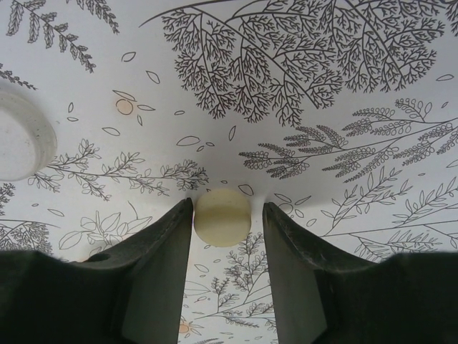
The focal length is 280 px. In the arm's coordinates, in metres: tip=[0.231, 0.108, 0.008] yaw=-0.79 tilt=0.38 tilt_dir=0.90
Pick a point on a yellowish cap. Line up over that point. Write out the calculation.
Yellowish cap: pixel (222, 218)
Going straight down, the gripper lands at: (227, 207)
Gap right in the image ≈ -0.001 m
Gap up in the image ≈ 0.000 m
Image right, in the arm's axes = (cos(yaw), sin(yaw)) = (cos(-0.79), sin(-0.79)) = (0.704, -0.710)
Image up, in the arm's axes = (-sin(yaw), cos(yaw)) = (0.710, 0.704)
Move = gap right * image right + gap up * image up = -0.001 * (0.704, -0.710) + 0.000 * (0.710, 0.704) = (-0.001, 0.001) m
New position = tip + move = (0.231, 0.108) + (-0.001, 0.001) = (0.230, 0.109) m
Distance to move = sqrt((-0.001)^2 + 0.001^2) = 0.001 m
Lined up to begin with (within 0.02 m)? 0.001 < 0.02, so yes
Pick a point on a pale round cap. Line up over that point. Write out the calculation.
Pale round cap: pixel (18, 140)
Going straight down, the gripper lands at: (227, 207)
Gap right in the image ≈ -0.090 m
Gap up in the image ≈ 0.041 m
Image right, in the arm's axes = (cos(yaw), sin(yaw)) = (cos(-0.79), sin(-0.79)) = (0.704, -0.710)
Image up, in the arm's axes = (-sin(yaw), cos(yaw)) = (0.710, 0.704)
Move = gap right * image right + gap up * image up = -0.090 * (0.704, -0.710) + 0.041 * (0.710, 0.704) = (-0.034, 0.093) m
New position = tip + move = (0.231, 0.108) + (-0.034, 0.093) = (0.197, 0.201) m
Distance to move = sqrt((-0.034)^2 + 0.093^2) = 0.099 m
Lined up to begin with (within 0.02 m)? 0.099 >= 0.02, so no
